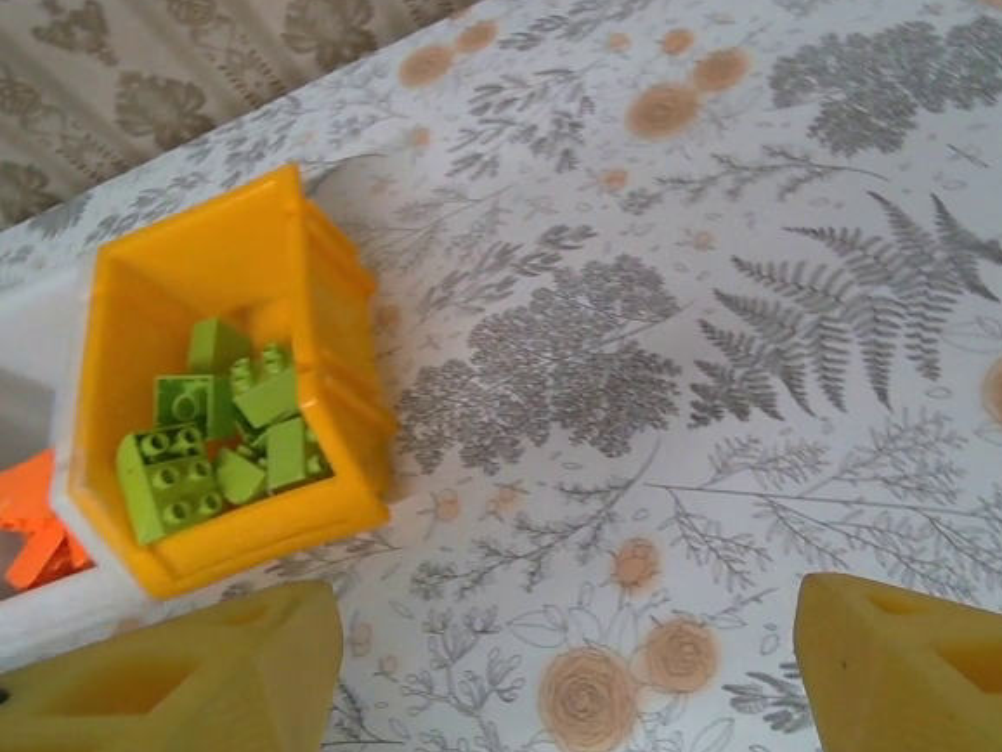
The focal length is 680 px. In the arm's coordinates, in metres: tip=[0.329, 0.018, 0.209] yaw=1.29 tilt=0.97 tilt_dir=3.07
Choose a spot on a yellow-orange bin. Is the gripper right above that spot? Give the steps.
Yellow-orange bin: at (255, 260)
Going straight down, the gripper lands at: (717, 677)
Error right in the picture ≈ -0.223 m
Error up in the picture ≈ 0.216 m
Picture right, in the arm's axes = (cos(yaw), sin(yaw)) = (cos(1.29), sin(1.29)) = (0.277, 0.961)
Picture up, in the arm's axes = (-sin(yaw), cos(yaw)) = (-0.961, 0.277)
Move = error right * picture right + error up * picture up = -0.223 * (0.277, 0.961) + 0.216 * (-0.961, 0.277) = (-0.269, -0.154) m
New position = tip + move = (0.329, 0.018) + (-0.269, -0.154) = (0.060, -0.136) m
Length of the move = sqrt((-0.269)^2 + (-0.154)^2) = 0.310 m
Lined up (within 0.02 m)? 0.310 >= 0.02, so no
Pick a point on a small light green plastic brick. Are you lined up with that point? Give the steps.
Small light green plastic brick: at (217, 343)
Going straight down, the gripper lands at: (717, 677)
Error right in the picture ≈ -0.240 m
Error up in the picture ≈ 0.169 m
Picture right, in the arm's axes = (cos(yaw), sin(yaw)) = (cos(1.29), sin(1.29)) = (0.277, 0.961)
Picture up, in the arm's axes = (-sin(yaw), cos(yaw)) = (-0.961, 0.277)
Move = error right * picture right + error up * picture up = -0.240 * (0.277, 0.961) + 0.169 * (-0.961, 0.277) = (-0.229, -0.184) m
New position = tip + move = (0.329, 0.018) + (-0.229, -0.184) = (0.100, -0.166) m
Length of the move = sqrt((-0.229)^2 + (-0.184)^2) = 0.294 m
Lined up (within 0.02 m)? 0.294 >= 0.02, so no
